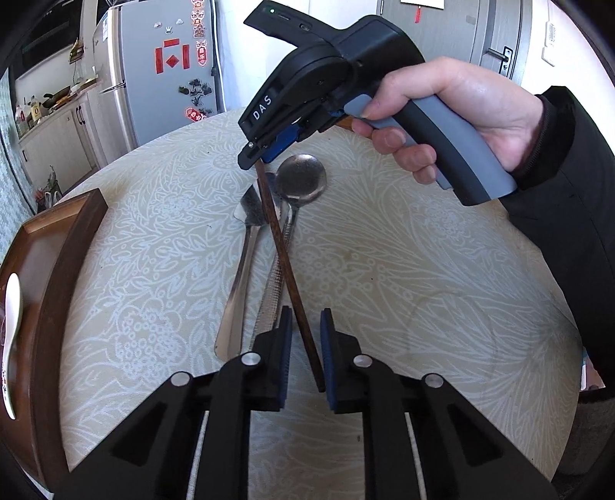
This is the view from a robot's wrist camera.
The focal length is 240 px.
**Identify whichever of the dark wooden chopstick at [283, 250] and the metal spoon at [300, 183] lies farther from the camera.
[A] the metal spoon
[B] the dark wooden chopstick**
[A] the metal spoon

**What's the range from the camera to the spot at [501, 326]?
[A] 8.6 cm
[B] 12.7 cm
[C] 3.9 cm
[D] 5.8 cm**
[B] 12.7 cm

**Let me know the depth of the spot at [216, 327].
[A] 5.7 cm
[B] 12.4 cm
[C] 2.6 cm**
[B] 12.4 cm

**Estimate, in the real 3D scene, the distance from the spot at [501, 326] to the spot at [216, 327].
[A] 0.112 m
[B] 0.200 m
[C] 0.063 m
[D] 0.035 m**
[B] 0.200 m

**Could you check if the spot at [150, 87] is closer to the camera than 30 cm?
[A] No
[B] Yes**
[A] No

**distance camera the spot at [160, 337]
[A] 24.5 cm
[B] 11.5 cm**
[B] 11.5 cm

